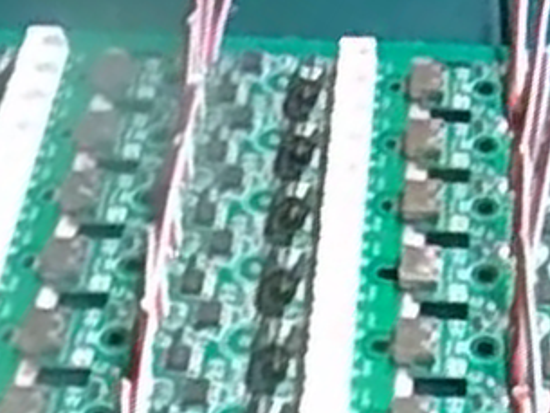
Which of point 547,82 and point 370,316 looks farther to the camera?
point 547,82

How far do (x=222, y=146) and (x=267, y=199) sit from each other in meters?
0.017

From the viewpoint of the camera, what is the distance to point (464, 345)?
243 mm

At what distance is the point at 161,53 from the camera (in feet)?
0.970

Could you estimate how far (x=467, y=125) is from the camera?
0.906 feet

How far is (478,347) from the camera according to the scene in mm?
243

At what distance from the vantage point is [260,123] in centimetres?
28.2

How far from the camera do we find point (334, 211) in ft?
0.863

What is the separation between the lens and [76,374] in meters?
0.246

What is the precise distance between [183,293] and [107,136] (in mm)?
42

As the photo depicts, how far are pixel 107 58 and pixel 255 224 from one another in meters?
0.057

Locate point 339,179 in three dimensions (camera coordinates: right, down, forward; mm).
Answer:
(12, -5, 268)

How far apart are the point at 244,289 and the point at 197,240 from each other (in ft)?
0.048

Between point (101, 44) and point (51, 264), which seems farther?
point (101, 44)

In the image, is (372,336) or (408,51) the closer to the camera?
(372,336)

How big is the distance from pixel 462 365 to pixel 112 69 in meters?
0.102

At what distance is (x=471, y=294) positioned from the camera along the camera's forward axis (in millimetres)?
250

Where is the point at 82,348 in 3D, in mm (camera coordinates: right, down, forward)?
(-32, 24, 250)

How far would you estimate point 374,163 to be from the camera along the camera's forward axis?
27.3 cm

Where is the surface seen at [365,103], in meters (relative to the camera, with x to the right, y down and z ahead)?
(0.018, -0.020, 0.280)

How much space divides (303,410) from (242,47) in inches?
3.64
